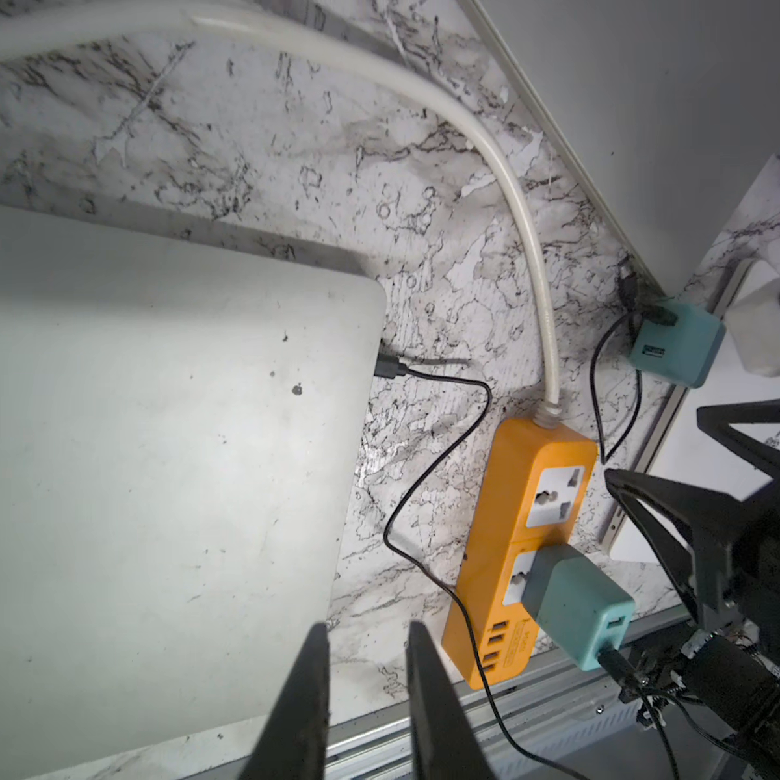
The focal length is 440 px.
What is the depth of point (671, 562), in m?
0.208
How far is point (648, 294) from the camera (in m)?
0.253
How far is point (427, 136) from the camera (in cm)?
17.4
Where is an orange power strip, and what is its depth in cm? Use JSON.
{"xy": [542, 461], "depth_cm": 22.2}
